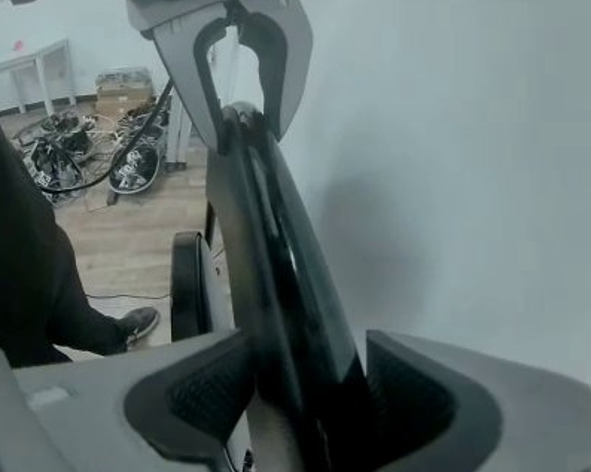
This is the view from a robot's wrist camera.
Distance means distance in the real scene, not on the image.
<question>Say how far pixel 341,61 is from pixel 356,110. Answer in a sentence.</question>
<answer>The segment joining pixel 341,61 and pixel 356,110 has a length of 0.08 metres.</answer>
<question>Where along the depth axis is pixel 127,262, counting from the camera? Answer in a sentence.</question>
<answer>Along the camera's viewing axis, pixel 127,262 is 1.37 metres out.</answer>
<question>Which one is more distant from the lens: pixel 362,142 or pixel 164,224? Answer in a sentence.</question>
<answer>Comparing how far pixel 362,142 and pixel 164,224 are from the camera, the farther is pixel 164,224.</answer>
